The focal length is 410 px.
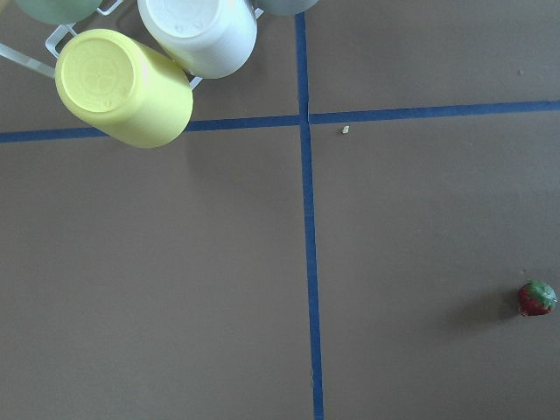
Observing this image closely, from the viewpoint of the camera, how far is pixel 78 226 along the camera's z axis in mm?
408

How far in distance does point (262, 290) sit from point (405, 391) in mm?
176

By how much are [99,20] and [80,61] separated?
0.186 m

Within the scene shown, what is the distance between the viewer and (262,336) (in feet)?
1.345

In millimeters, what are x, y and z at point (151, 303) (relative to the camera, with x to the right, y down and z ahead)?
(-130, 92, 411)

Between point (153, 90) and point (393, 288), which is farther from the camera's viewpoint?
point (393, 288)

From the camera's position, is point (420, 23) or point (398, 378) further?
point (398, 378)

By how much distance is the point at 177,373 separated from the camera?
1.363ft

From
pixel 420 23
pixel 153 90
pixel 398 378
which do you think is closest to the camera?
pixel 153 90

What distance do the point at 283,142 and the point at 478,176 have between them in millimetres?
191

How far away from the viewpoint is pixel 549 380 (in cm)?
40.3

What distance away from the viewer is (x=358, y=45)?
1.267ft

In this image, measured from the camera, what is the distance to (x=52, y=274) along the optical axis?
0.412 meters

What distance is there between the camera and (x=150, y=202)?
404 millimetres

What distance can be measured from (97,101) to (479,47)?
0.340m

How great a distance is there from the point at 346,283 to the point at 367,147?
13.5 centimetres

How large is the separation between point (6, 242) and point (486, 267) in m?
0.479

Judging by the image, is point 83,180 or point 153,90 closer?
point 153,90

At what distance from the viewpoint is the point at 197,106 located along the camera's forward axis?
0.396 meters

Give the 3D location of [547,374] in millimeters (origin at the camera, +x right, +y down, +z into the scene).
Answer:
(266, 162, 402)

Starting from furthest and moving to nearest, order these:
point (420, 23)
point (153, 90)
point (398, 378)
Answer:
point (398, 378) > point (420, 23) > point (153, 90)

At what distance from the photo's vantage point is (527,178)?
0.390m

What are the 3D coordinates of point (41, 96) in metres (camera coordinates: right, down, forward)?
(-0.235, -0.114, 0.399)
